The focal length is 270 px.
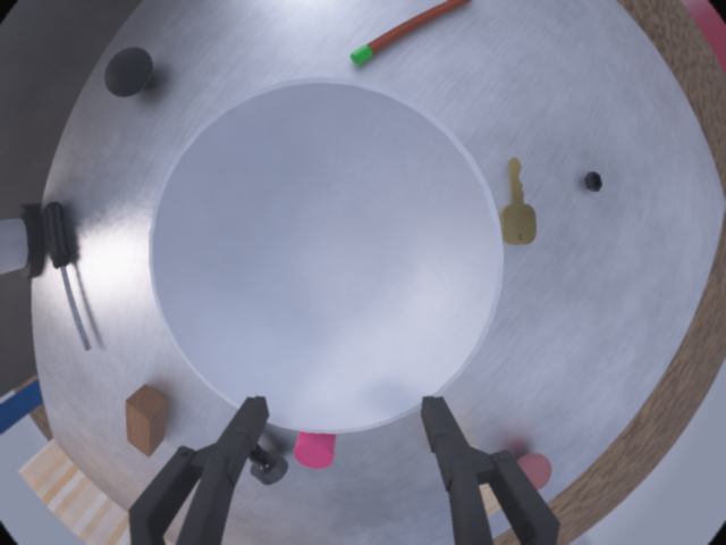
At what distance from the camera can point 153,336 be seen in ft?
0.542

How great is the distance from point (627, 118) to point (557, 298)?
0.581 ft

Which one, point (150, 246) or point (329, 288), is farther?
point (329, 288)

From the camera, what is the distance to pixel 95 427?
199mm

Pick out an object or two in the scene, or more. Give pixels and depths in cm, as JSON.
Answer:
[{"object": "cylinder", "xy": [315, 450], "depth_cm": 12.1}, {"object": "key", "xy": [517, 211], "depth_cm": 14.3}, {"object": "ball", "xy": [535, 469], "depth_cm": 15.8}, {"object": "pencil", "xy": [404, 30], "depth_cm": 11.7}, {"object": "bolt", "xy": [268, 466], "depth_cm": 16.4}, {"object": "bowl", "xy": [326, 254], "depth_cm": 14.8}]

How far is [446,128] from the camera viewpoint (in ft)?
0.319

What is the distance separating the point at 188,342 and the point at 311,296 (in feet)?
0.245

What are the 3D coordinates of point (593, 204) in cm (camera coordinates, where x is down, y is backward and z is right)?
(-4.9, -14.3, 16.6)

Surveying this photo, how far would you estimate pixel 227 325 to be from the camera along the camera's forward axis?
0.142 metres

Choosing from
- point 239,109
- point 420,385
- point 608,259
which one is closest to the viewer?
point 239,109

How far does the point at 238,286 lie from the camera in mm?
148

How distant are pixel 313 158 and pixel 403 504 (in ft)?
0.995

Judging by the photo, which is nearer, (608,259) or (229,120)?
(229,120)

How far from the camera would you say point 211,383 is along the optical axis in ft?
0.401

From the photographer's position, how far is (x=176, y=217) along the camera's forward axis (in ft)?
0.377

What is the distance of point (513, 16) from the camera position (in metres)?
0.116

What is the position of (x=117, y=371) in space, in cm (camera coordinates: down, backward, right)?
(9.5, -17.5, -23.6)

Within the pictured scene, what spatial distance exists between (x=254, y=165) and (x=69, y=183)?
0.730 feet
